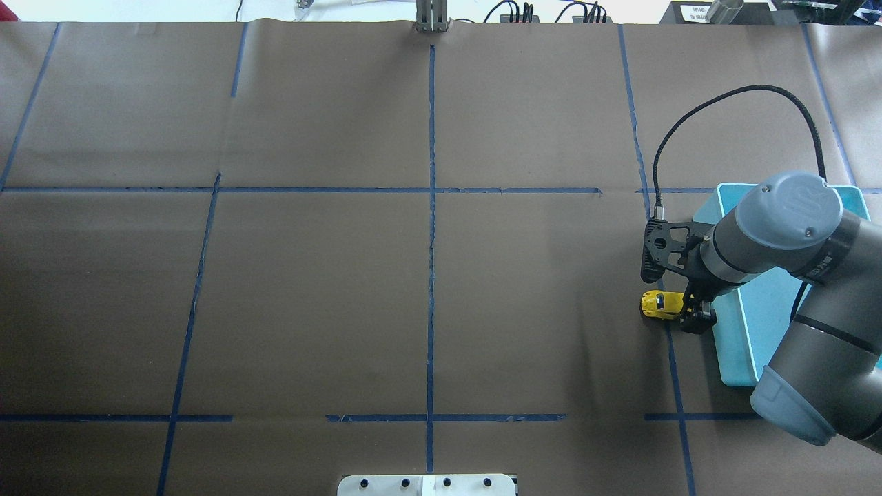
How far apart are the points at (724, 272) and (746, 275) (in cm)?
2.2
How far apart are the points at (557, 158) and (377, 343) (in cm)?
48.5
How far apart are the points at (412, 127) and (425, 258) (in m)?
0.27
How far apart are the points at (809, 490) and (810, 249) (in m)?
0.49
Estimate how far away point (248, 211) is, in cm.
88.1
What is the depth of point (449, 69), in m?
0.99
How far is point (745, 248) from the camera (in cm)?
50.2
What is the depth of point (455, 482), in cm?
70.7
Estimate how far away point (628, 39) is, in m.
1.03
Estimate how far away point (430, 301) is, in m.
0.82
